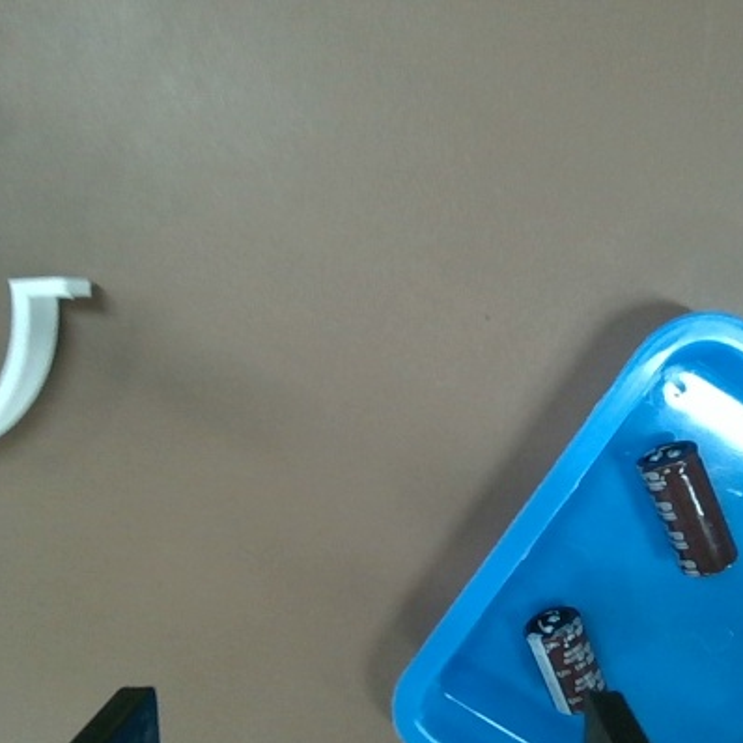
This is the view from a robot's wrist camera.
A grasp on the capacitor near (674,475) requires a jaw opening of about 2.7 cm.
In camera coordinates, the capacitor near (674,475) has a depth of 33.7 cm.
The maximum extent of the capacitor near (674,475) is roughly 6.5 cm.
